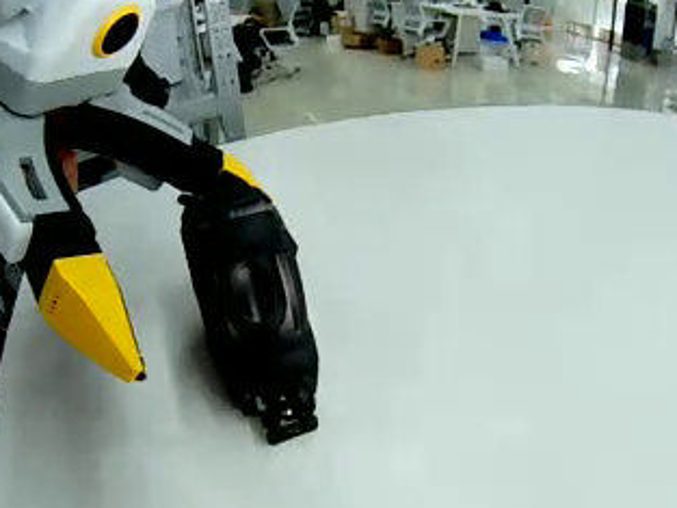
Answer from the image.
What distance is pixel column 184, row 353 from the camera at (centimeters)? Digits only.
24.1
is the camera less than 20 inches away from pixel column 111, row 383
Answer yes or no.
yes
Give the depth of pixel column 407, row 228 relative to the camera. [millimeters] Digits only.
336
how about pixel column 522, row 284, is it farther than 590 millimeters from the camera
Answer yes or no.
no
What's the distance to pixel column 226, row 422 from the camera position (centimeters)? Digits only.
20.1
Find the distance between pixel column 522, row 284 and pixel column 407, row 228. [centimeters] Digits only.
9.8
